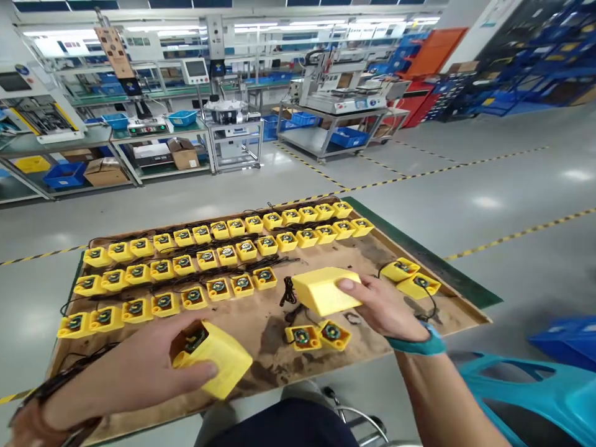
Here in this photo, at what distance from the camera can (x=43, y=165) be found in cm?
185.7

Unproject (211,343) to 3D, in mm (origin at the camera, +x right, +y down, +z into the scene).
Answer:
(-92, 173, 189)

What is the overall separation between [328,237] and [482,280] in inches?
54.09

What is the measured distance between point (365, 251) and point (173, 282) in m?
0.715

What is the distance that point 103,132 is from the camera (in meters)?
1.731

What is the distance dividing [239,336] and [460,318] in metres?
0.647

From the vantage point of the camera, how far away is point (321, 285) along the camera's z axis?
10.78 inches

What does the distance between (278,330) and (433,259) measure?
711 mm

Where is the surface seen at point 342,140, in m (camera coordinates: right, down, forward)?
(0.578, -1.576, 3.179)

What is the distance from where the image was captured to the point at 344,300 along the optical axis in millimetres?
283

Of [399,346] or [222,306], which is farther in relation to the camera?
[222,306]

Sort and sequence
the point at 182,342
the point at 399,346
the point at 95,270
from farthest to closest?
1. the point at 95,270
2. the point at 399,346
3. the point at 182,342

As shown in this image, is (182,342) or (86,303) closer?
(182,342)

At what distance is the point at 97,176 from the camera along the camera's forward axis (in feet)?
5.719

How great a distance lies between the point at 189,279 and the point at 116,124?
2744mm

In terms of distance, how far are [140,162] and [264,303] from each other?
9.427 feet

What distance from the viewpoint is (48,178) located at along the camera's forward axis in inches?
69.93

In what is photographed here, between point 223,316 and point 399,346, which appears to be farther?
point 223,316

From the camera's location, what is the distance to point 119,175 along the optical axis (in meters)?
1.826

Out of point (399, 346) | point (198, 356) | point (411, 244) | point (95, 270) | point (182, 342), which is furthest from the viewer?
point (411, 244)

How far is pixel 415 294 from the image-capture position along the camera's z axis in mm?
693

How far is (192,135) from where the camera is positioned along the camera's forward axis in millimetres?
2406

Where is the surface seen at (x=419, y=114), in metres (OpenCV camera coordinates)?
(1.992, -2.513, 4.285)
